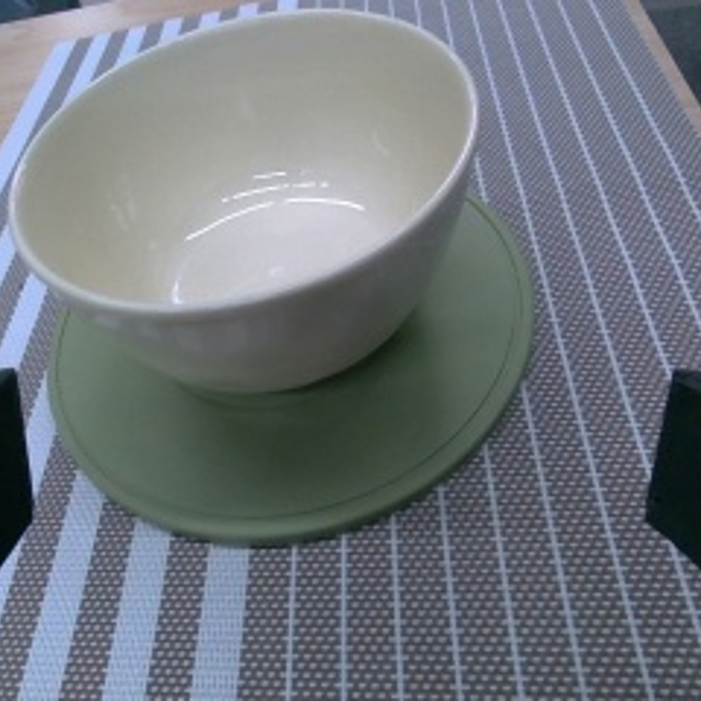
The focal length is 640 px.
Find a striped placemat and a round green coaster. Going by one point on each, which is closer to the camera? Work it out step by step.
Striped placemat: at (576, 585), depth ≈ 14.7 cm
Round green coaster: at (311, 439), depth ≈ 17.8 cm
Compare the depths: 14.7 < 17.8
Answer: striped placemat
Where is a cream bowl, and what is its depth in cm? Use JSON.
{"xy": [252, 205], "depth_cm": 22.2}
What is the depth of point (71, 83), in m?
0.35
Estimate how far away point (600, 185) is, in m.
0.22
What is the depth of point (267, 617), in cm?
15.7
